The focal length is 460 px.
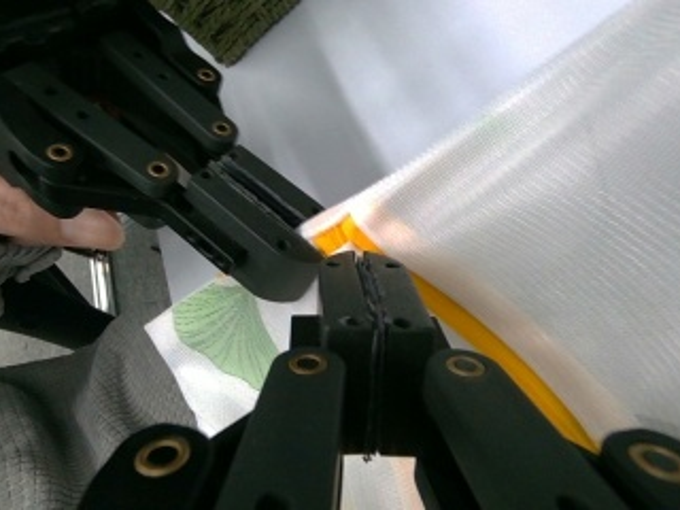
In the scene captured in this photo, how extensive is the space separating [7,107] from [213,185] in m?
0.059

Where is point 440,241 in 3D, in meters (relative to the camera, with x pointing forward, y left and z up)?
(0.150, -0.032, 0.004)

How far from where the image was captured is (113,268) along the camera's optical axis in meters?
1.277

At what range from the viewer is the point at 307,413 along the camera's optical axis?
60 millimetres

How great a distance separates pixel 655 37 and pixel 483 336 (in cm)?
10.0

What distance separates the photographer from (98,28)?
149 mm

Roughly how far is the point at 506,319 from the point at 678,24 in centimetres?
9.7

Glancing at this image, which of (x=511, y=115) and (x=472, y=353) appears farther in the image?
(x=511, y=115)

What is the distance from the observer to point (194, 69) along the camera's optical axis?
157 mm

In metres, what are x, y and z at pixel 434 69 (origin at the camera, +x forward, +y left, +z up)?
(0.175, -0.035, 0.070)

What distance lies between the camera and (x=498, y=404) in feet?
0.204

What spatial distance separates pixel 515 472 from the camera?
0.169 ft

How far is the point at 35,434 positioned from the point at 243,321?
24.0cm

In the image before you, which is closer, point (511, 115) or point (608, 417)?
point (608, 417)

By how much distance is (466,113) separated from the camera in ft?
0.534

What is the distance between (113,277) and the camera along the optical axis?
1266 millimetres

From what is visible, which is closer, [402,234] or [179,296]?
[402,234]

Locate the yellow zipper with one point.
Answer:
[489,345]
